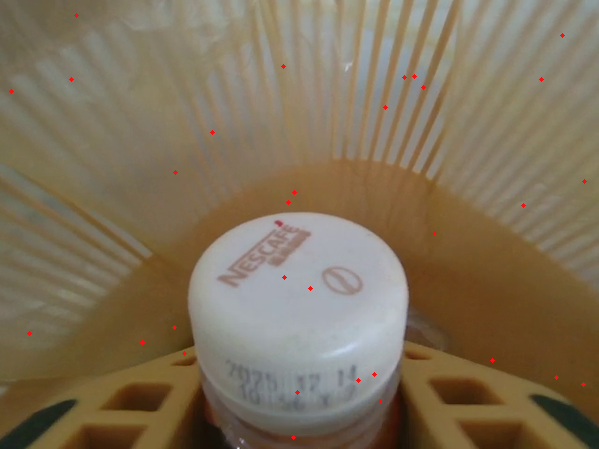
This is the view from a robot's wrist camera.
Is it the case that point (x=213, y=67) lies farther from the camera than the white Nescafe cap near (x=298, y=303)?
yep
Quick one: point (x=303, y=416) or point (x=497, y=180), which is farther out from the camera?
point (x=497, y=180)
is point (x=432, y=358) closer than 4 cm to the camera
nope
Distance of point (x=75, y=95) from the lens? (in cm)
7.6
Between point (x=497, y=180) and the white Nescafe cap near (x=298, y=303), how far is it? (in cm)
10.2
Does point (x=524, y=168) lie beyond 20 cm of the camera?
nope
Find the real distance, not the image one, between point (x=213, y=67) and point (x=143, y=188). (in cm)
4.1
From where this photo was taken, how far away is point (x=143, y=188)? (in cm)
10.8
